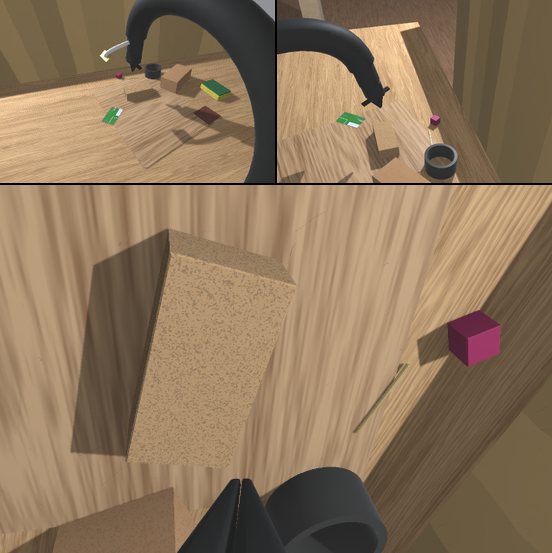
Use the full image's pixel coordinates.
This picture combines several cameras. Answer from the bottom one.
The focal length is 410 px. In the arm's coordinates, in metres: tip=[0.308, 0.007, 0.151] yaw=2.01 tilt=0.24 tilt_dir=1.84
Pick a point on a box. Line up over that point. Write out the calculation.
Box: at (205, 351)
Going straight down, the gripper lands at: (213, 344)
Offset right in the picture ~ -0.004 m
Offset up in the picture ~ -0.004 m
Picture right, in the arm's axes = (cos(yaw), sin(yaw)) = (cos(2.01), sin(2.01)) = (-0.425, 0.905)
Picture up, in the arm's axes = (-sin(yaw), cos(yaw)) = (-0.905, -0.425)
Move = offset right * picture right + offset up * picture up = -0.004 * (-0.425, 0.905) + (-0.004) * (-0.905, -0.425) = (0.005, -0.002) m
Goal = tip + move = (0.308, 0.007) + (0.005, -0.002) = (0.313, 0.005) m
Distance to move = sqrt(0.005**2 + (-0.002)**2) = 0.005 m
Lined up to begin with (within 0.02 m)? 0.005 < 0.02, so yes
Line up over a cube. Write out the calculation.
Cube: at (473, 337)
Going straight down, the gripper lands at: (213, 344)
Offset right in the picture ~ 0.165 m
Offset up in the picture ~ -0.032 m
Picture right, in the arm's axes = (cos(yaw), sin(yaw)) = (cos(2.01), sin(2.01)) = (-0.425, 0.905)
Picture up, in the arm's axes = (-sin(yaw), cos(yaw)) = (-0.905, -0.425)
Move = offset right * picture right + offset up * picture up = 0.165 * (-0.425, 0.905) + (-0.032) * (-0.905, -0.425) = (-0.041, 0.163) m
Goal = tip + move = (0.308, 0.007) + (-0.041, 0.163) = (0.267, 0.170) m
Distance to move = sqrt((-0.041)**2 + 0.163**2) = 0.168 m
Lined up to begin with (within 0.02 m)? 0.168 >= 0.02, so no
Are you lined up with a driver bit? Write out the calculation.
Driver bit: at (383, 398)
Going straight down, the gripper lands at: (213, 344)
Offset right in the picture ~ 0.116 m
Offset up in the picture ~ -0.087 m
Picture right, in the arm's axes = (cos(yaw), sin(yaw)) = (cos(2.01), sin(2.01)) = (-0.425, 0.905)
Picture up, in the arm's axes = (-sin(yaw), cos(yaw)) = (-0.905, -0.425)
Move = offset right * picture right + offset up * picture up = 0.116 * (-0.425, 0.905) + (-0.087) * (-0.905, -0.425) = (0.029, 0.142) m
Goal = tip + move = (0.308, 0.007) + (0.029, 0.142) = (0.337, 0.149) m
Distance to move = sqrt(0.029**2 + 0.142**2) = 0.145 m
Lined up (within 0.02 m)? 0.145 >= 0.02, so no
